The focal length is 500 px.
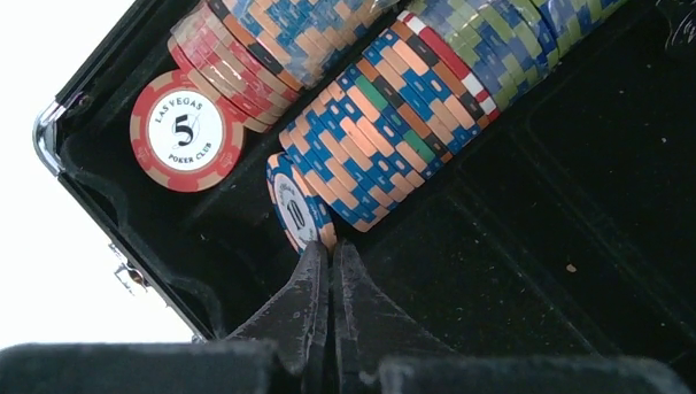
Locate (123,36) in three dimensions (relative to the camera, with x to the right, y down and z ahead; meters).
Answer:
(-0.068, -0.049, 0.147)

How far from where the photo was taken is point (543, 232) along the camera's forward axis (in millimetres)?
164

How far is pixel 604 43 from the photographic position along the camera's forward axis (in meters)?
0.14

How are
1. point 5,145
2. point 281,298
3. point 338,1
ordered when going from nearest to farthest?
point 281,298 < point 338,1 < point 5,145

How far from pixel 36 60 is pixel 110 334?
115 mm

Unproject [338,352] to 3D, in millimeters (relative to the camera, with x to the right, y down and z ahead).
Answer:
(-2, 23, 73)

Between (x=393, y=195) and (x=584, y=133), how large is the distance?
0.222 feet

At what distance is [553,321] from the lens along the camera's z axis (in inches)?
6.63

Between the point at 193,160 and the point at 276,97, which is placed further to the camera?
the point at 193,160

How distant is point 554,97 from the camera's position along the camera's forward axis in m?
0.15

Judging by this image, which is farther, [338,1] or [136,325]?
[136,325]

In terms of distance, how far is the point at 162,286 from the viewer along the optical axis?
0.15 metres

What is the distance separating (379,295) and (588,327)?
3.62 inches

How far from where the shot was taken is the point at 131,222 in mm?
151

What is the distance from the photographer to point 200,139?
0.524ft

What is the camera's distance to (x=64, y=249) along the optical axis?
201mm

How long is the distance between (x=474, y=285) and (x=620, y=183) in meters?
0.06

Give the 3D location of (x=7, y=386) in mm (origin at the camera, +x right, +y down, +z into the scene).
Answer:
(-22, 12, 31)

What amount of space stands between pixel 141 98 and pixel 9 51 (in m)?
0.08

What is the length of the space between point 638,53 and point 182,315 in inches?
6.39

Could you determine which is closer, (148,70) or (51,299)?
(148,70)

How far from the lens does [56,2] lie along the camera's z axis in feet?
0.61

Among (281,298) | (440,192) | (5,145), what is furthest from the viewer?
(5,145)
